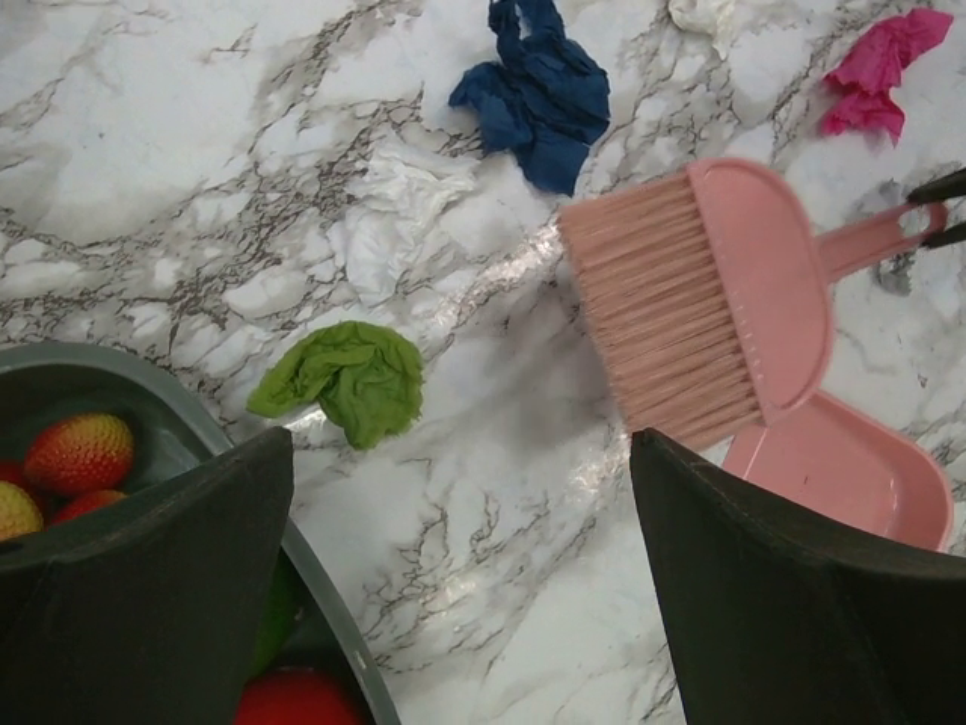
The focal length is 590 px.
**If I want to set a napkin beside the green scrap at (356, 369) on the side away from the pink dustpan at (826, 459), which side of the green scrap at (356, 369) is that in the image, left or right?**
Left

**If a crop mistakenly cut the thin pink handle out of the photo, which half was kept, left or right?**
Left

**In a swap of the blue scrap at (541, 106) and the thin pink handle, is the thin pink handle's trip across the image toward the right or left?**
Left

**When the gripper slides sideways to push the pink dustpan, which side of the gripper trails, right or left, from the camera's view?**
Left

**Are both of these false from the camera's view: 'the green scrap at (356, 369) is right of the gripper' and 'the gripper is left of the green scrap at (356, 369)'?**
Yes

